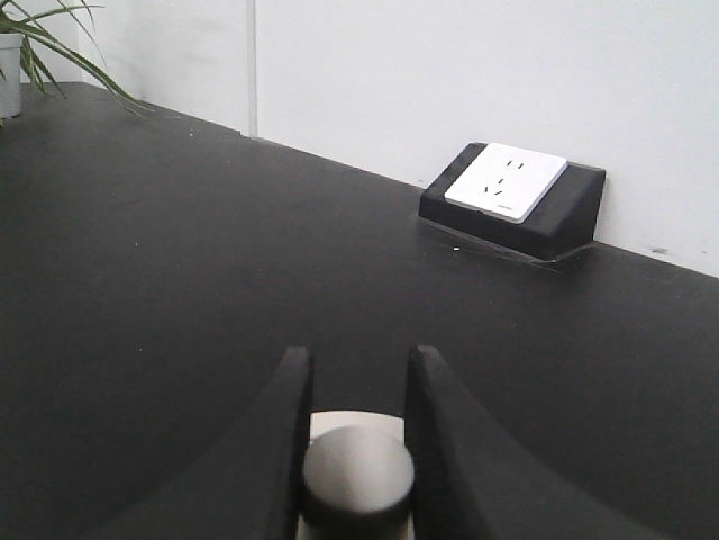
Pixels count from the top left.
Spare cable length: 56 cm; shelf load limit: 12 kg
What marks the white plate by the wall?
Small dark slots

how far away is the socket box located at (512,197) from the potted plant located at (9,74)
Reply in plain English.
They're about 82.9 cm apart.

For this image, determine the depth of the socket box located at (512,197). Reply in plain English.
Roughly 50.1 cm from the viewpoint.

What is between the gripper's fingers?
A pale object with a rounded, greyish-white end is between the fingers.

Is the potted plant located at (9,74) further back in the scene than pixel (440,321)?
Yes.

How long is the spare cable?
The spare cable is 56 cm long.

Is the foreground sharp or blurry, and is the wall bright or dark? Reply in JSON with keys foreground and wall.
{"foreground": "blurry", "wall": "bright"}

